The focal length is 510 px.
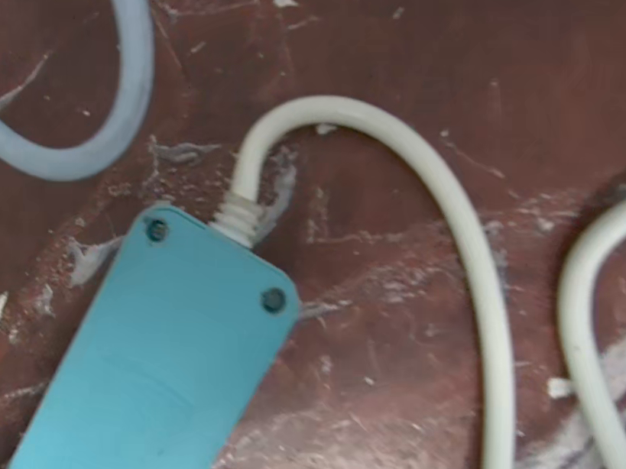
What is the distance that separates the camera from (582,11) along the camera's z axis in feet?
0.616

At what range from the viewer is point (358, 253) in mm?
178

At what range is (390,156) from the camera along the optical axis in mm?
180

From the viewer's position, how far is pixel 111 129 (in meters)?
0.121

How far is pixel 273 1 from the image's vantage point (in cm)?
17.5

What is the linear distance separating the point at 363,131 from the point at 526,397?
0.091m

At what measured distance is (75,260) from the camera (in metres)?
0.163

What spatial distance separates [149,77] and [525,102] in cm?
11.7

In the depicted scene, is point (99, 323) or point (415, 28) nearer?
point (99, 323)

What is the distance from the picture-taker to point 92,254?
6.48 inches

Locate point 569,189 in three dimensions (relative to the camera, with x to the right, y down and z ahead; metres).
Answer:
(0.069, -0.011, 0.187)

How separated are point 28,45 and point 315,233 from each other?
0.114 m

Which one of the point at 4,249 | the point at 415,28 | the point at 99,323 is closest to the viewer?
the point at 99,323

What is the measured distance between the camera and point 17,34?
0.161 metres

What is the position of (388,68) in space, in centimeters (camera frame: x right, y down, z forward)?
(2.0, -4.7, 18.0)

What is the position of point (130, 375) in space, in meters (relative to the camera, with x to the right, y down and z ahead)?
(-0.051, 0.038, 0.139)

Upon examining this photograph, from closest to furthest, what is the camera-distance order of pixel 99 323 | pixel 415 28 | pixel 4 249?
1. pixel 99 323
2. pixel 4 249
3. pixel 415 28

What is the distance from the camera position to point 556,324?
187mm

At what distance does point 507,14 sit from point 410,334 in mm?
93

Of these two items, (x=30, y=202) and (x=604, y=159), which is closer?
(x=30, y=202)

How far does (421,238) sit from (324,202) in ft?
0.101

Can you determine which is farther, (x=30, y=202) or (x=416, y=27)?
(x=416, y=27)

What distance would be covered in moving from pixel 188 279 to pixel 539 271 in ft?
0.351
